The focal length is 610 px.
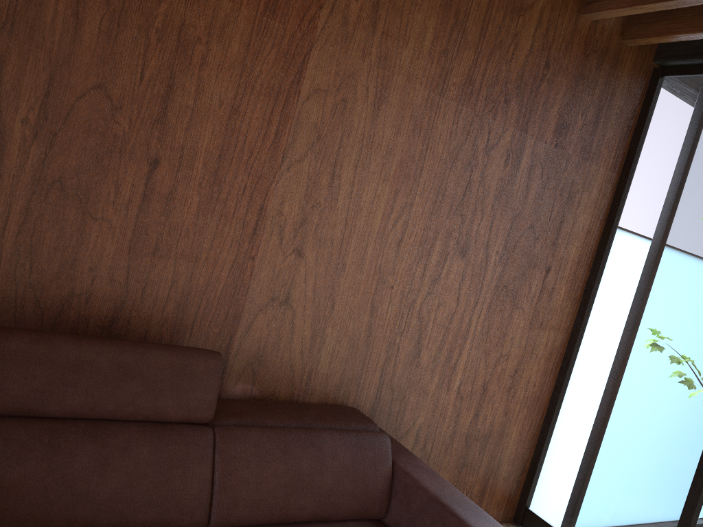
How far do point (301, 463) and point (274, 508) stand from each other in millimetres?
150

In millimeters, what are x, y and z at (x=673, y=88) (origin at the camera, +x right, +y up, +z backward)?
(1401, 803, -2730)

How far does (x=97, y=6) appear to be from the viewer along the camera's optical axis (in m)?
1.61

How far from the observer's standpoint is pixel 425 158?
226 cm

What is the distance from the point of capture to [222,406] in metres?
1.92

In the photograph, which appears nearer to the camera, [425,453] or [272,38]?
[272,38]

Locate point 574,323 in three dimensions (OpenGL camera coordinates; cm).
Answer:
(102, -27, -292)

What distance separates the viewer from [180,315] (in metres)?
1.91

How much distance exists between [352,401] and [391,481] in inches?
14.7

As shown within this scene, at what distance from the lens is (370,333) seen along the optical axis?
2304mm

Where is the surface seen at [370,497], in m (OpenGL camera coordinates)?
(0.03, -0.75, -1.98)

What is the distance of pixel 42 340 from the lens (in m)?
1.52

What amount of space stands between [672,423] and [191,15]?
2.33m

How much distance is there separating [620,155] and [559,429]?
1.32m

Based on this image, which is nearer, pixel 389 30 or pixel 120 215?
pixel 120 215

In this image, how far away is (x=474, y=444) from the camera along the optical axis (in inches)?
108

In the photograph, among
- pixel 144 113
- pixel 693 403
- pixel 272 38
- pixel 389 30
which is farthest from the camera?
pixel 693 403

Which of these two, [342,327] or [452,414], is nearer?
[342,327]

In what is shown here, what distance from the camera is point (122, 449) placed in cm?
159

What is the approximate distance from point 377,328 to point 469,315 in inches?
17.9

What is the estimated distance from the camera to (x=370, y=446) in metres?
2.04

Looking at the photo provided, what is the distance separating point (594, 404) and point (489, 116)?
1.39 m

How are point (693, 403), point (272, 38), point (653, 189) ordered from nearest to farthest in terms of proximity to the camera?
point (272, 38) → point (693, 403) → point (653, 189)
